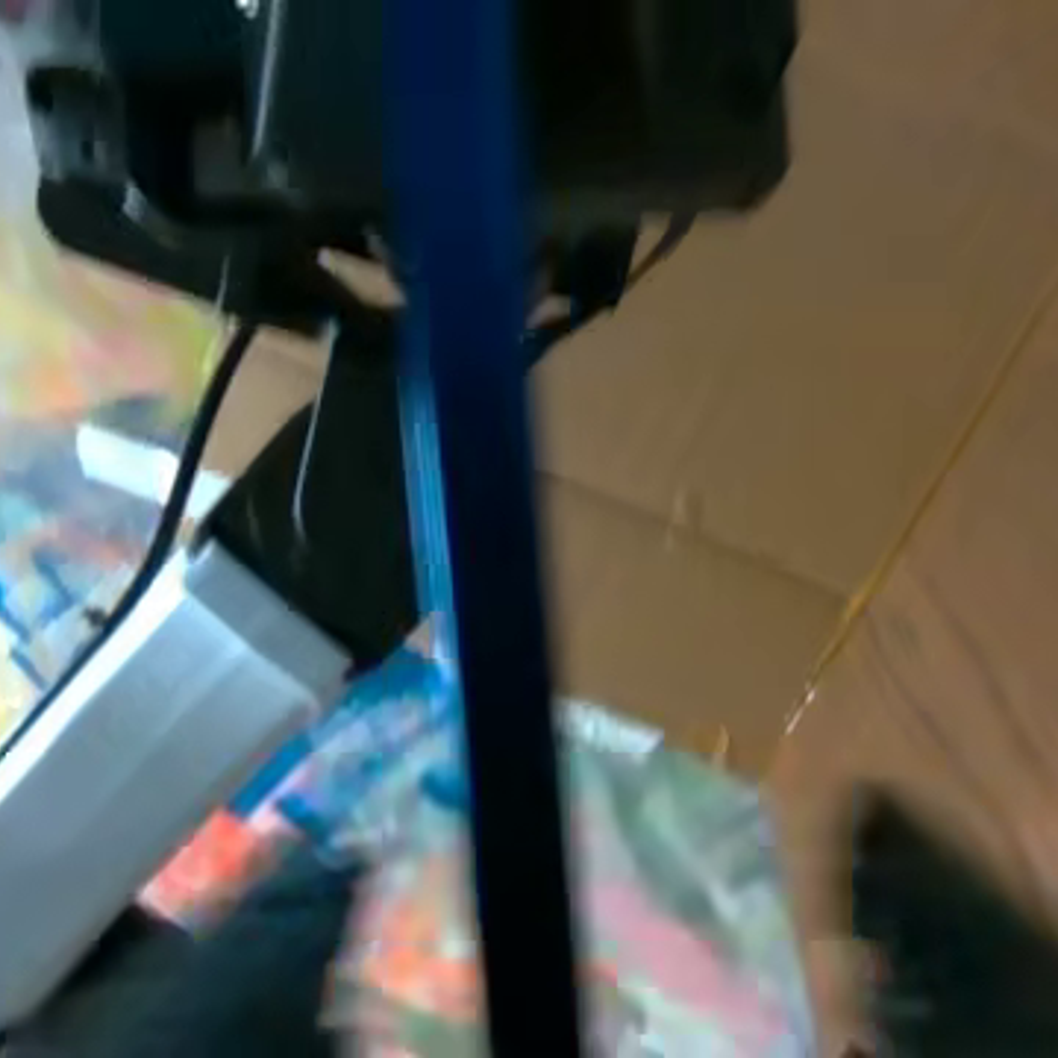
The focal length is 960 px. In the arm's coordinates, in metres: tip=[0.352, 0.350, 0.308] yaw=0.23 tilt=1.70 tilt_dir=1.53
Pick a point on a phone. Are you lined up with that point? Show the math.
Phone: at (468, 530)
Spot straight below the gripper: right of the image
Error right in the image ≈ 0.033 m, ignoring height (the point only appears left of the landing spot because of the viewpoint)
Error up in the image ≈ -0.030 m
Image right, in the arm's axes = (cos(yaw), sin(yaw)) = (cos(0.23), sin(0.23)) = (0.974, 0.228)
Image up, in the arm's axes = (-sin(yaw), cos(yaw)) = (-0.228, 0.974)
Move = error right × image right + error up × image up = 0.033 × (0.974, 0.228) + (-0.030) × (-0.228, 0.974) = (0.039, -0.022) m
Goal = tip + move = (0.352, 0.350) + (0.039, -0.022) = (0.391, 0.328) m
Distance to move = √(0.039² + (-0.022)²) = 0.045 m
Lined up (within 0.02 m)? 0.045 ≥ 0.02, so no
